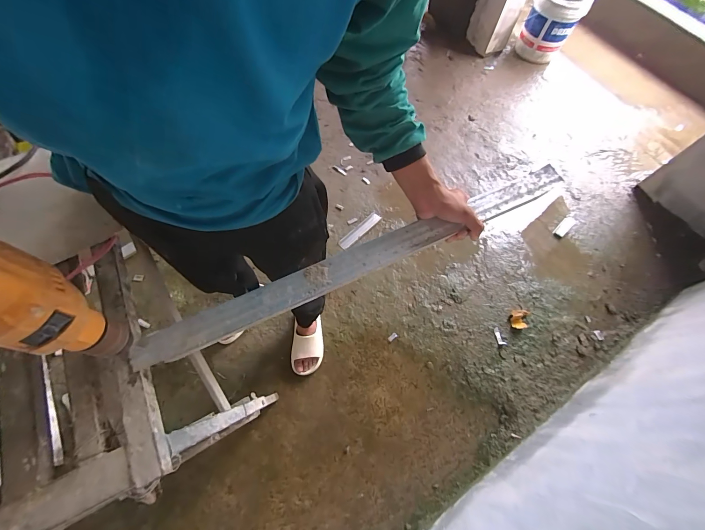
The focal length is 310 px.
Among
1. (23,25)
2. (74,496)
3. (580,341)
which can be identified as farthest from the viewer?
(580,341)

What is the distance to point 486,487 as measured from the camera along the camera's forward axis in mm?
918

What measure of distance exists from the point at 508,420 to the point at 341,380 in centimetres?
60.2

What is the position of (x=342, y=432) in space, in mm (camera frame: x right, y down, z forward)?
(-34, 589, 1093)

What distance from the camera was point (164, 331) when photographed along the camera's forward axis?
0.431 metres

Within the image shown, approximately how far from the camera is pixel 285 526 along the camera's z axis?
96.9 cm

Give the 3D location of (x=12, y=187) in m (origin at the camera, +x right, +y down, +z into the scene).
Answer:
(-0.531, -0.122, 0.486)

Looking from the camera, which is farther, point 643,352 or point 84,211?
point 643,352

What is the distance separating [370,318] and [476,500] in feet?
2.158

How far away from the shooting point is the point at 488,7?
1804 mm

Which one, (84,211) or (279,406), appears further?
(279,406)

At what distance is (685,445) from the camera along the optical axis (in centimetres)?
59.9

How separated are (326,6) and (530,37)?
2324mm

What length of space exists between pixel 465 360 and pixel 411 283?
1.223 feet

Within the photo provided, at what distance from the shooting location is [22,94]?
20.5cm

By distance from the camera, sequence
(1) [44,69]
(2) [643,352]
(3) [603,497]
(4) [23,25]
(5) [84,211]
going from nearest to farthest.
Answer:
(4) [23,25], (1) [44,69], (5) [84,211], (3) [603,497], (2) [643,352]

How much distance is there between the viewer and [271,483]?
40.14 inches

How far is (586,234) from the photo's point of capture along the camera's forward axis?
1490mm

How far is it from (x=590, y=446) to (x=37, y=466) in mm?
1085

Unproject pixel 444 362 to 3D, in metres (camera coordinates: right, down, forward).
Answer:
(0.355, 0.375, 1.195)

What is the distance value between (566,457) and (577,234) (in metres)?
1.037

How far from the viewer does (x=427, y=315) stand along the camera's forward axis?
1281mm

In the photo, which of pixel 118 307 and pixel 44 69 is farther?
pixel 118 307
